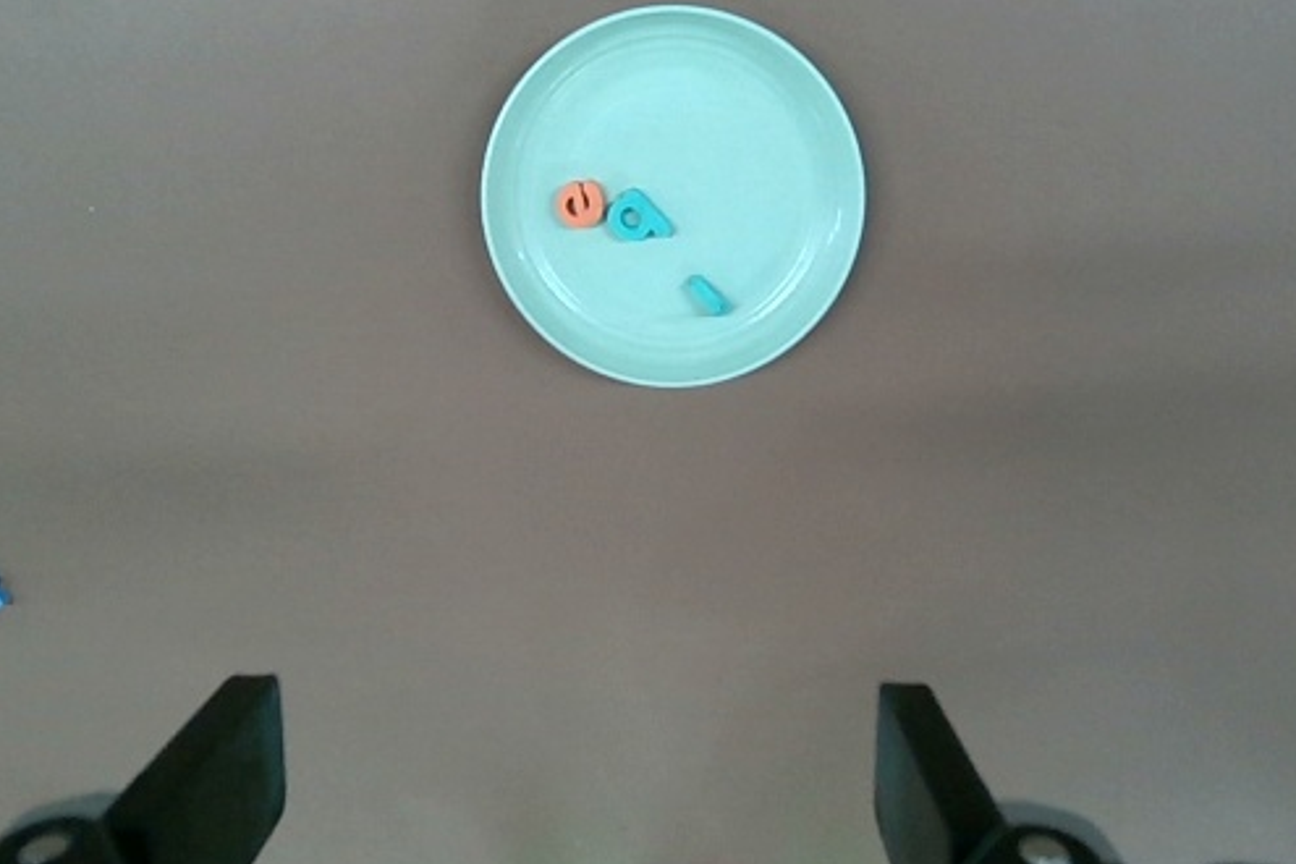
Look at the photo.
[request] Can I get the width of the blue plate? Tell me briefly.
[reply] Approximately 19.7 centimeters.
